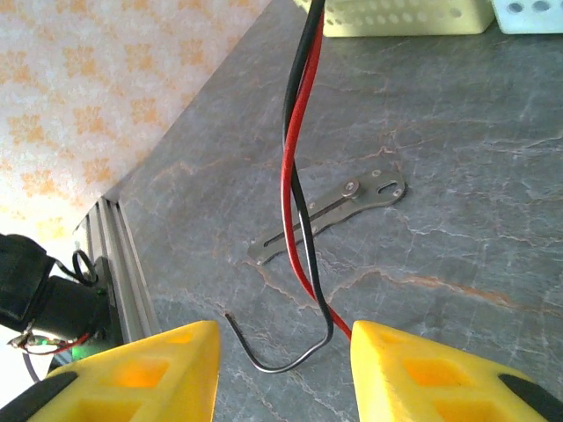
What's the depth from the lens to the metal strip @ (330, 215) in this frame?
About 25 centimetres.

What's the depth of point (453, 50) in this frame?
About 26 centimetres.

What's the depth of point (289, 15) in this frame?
About 51 centimetres.

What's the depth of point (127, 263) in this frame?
About 44 centimetres.

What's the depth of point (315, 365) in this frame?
About 20 centimetres.

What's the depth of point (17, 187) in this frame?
About 59 centimetres.

